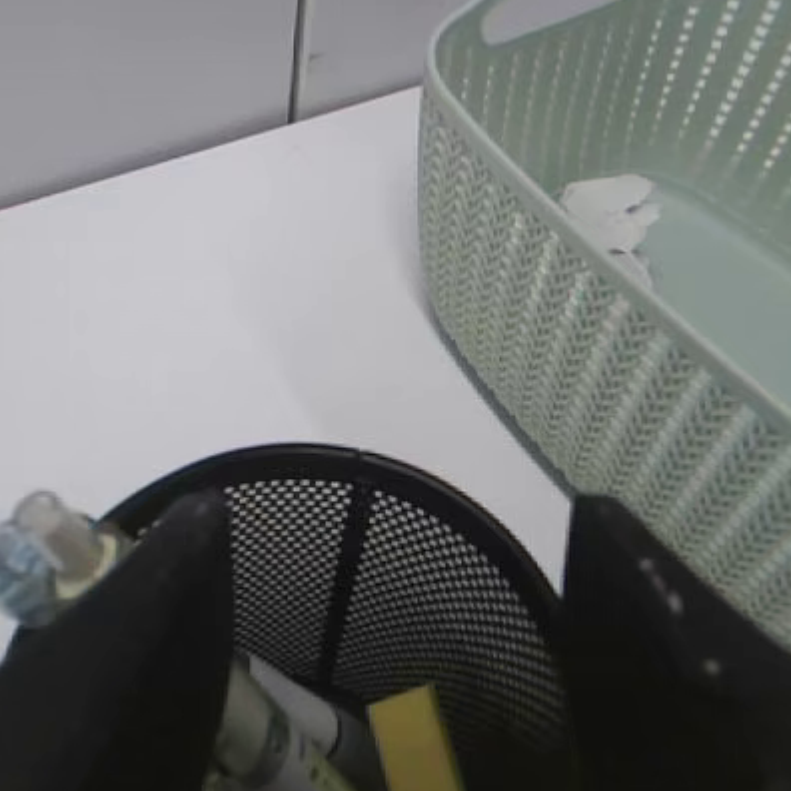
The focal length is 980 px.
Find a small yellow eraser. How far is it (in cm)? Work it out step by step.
Location: (422, 772)
Endpoints: (384, 769), (451, 749)
Size in pixels = √((451 - 384)² + (769 - 749)²) = 70 px
Physical size ≈ 1.2 cm
Distance from the camera = focal length × physical size / size in pixels = 980 × 1.2 / 70 = 16.8 cm
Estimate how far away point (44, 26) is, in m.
0.28
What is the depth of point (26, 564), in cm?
11.3
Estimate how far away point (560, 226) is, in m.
0.22
